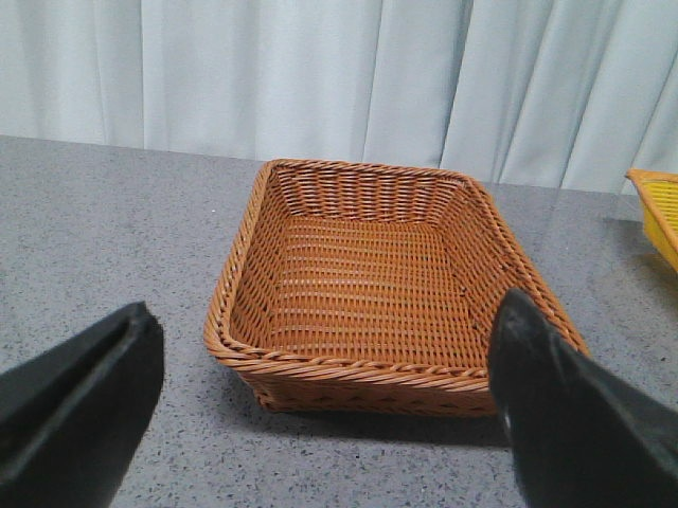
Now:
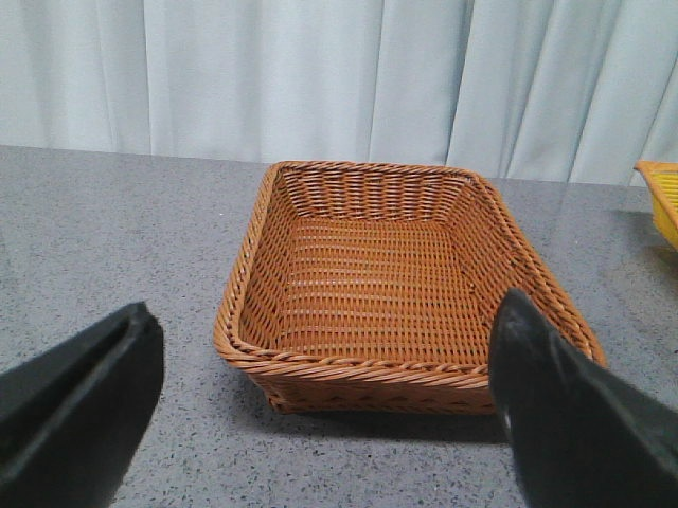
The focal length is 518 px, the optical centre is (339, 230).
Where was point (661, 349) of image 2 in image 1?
[648, 357]
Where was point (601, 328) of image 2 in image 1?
[589, 334]
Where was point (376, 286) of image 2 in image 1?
[368, 287]
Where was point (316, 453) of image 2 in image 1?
[304, 453]
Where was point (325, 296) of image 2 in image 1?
[316, 296]
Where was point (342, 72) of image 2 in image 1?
[339, 72]
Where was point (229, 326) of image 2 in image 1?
[219, 323]
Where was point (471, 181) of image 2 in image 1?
[465, 184]
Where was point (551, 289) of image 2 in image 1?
[542, 294]
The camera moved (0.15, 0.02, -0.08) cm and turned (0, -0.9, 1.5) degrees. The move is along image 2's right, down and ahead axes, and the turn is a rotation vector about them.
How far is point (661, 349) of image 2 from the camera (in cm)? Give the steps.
In image 1: (648, 357)
Lens distortion: small
Corrected for the turn = (648, 357) rotated by (0, 0.9, -1.5) degrees = (662, 350)
Shift in x = 662 - 661 = 1 px, too small to triangulate
Estimated depth ~ 43.8 cm
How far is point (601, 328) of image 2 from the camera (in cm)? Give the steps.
In image 1: (589, 334)
Lens distortion: small
Corrected for the turn = (589, 334) rotated by (0, 0.9, -1.5) degrees = (602, 328)
Shift in x = 602 - 601 = 1 px, too small to triangulate
Estimated depth ~ 45.8 cm
